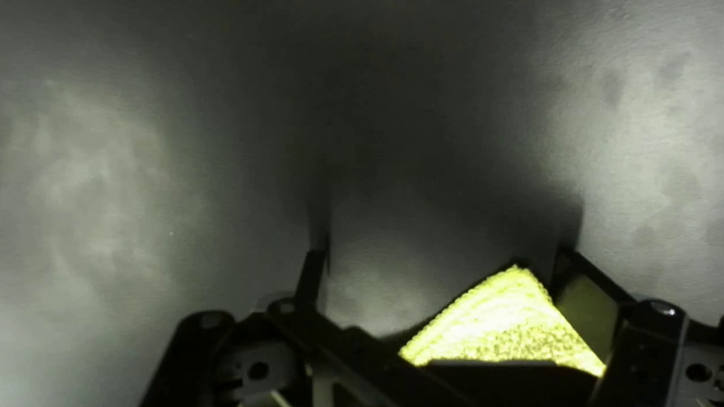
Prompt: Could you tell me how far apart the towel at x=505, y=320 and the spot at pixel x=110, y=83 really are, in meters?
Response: I get 0.168 meters.

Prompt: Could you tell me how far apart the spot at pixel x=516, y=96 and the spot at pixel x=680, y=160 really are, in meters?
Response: I get 0.062 meters.

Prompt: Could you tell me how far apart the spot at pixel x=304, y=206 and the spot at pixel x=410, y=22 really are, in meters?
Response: I get 0.074 meters.

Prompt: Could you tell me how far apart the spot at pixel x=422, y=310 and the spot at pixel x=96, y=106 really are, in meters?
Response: I get 0.144 meters.

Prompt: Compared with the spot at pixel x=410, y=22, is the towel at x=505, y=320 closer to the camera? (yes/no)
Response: no

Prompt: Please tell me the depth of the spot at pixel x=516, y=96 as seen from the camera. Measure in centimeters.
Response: About 14.2 centimeters from the camera.

